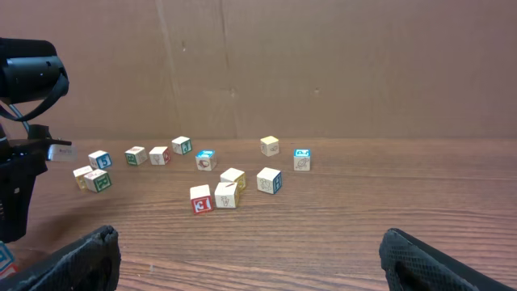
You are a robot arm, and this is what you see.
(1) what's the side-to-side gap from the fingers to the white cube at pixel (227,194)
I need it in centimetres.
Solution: 5 cm to the left
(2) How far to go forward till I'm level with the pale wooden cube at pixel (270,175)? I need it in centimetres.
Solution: 30 cm
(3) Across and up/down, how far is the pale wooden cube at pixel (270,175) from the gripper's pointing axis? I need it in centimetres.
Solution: 2 cm to the right, then 15 cm down
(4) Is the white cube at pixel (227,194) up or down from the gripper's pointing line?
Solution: down
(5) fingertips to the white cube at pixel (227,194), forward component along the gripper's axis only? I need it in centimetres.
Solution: 26 cm
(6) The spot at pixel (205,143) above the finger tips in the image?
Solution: yes
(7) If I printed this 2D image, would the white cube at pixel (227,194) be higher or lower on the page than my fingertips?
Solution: higher
